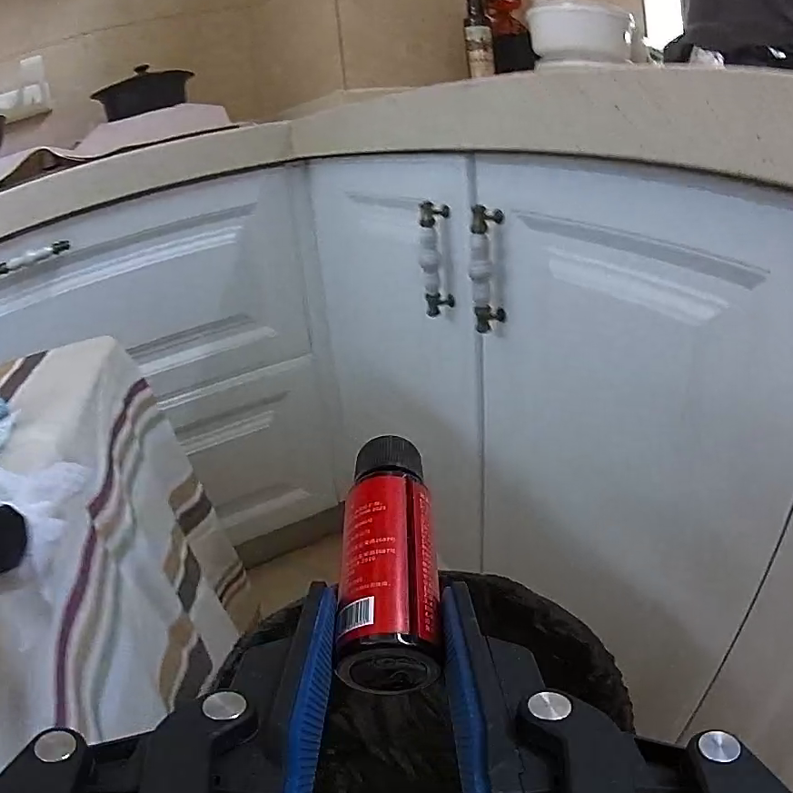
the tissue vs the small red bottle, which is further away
the tissue
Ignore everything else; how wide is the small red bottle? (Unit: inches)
around 0.9 inches
